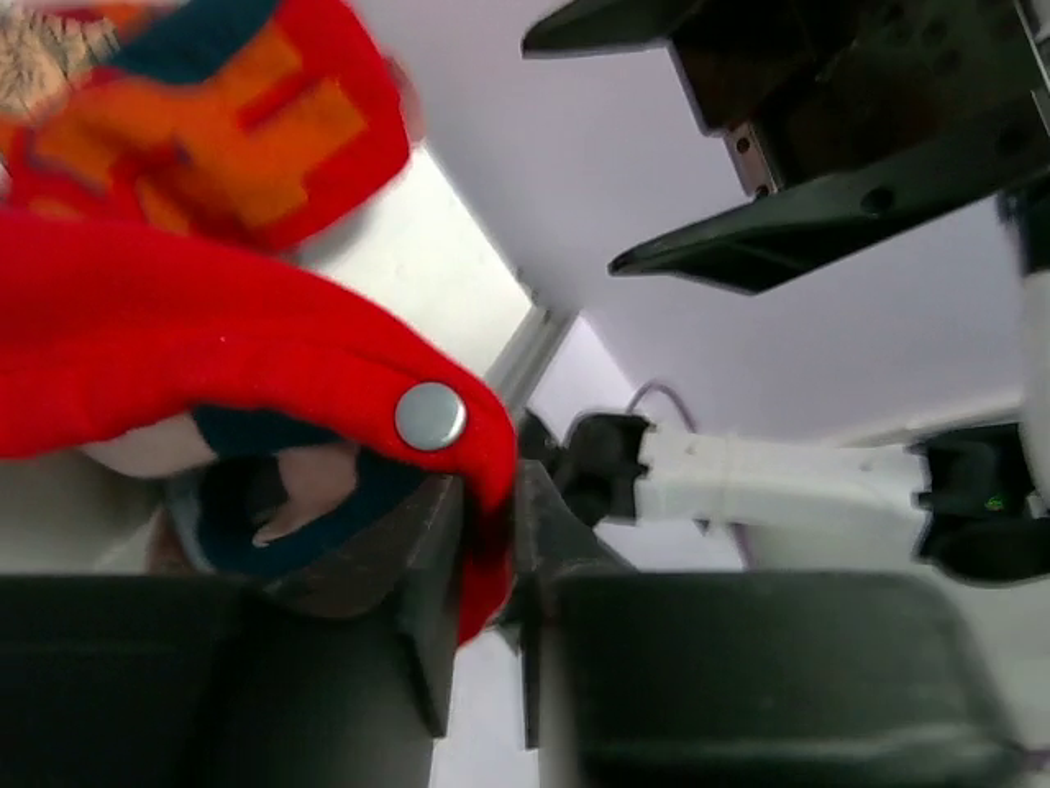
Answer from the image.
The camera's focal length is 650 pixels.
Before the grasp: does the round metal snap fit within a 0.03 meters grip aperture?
yes
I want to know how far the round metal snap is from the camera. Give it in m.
0.132 meters
